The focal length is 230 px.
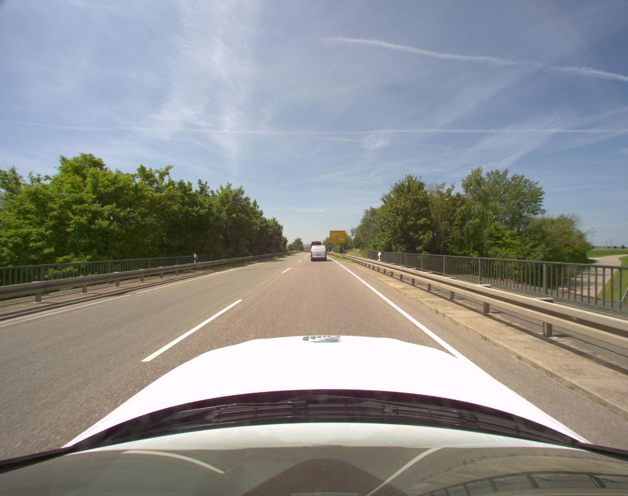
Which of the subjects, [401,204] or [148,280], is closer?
[148,280]

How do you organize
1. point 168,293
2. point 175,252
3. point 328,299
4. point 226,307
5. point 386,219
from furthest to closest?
point 386,219
point 175,252
point 168,293
point 328,299
point 226,307

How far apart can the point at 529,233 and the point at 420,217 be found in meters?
23.7

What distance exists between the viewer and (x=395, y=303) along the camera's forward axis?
6394 millimetres

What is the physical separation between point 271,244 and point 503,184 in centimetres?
4233

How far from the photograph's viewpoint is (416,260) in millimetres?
14130

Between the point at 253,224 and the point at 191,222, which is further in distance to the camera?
the point at 253,224

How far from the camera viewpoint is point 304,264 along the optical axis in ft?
72.5

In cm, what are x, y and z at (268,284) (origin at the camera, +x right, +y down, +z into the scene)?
(-217, 160, 1015)

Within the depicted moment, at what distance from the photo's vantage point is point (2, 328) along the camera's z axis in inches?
192

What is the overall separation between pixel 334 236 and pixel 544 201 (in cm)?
3738

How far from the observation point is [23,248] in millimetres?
10590

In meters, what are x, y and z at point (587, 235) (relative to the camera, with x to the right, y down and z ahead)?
(51.09, -2.18, 44.54)

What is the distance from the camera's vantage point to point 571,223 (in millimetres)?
45888

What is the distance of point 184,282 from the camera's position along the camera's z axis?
38.1ft

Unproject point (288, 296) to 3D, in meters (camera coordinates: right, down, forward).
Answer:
(-0.95, 1.57, 7.54)

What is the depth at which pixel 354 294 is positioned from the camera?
25.1 ft

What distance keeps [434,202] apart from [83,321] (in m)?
26.0

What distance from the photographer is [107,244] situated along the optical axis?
12.7 meters

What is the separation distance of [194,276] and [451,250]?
21955 millimetres

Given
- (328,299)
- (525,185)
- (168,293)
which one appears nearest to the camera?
(328,299)

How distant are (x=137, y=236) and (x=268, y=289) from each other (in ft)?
35.4

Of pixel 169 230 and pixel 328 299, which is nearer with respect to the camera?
pixel 328 299
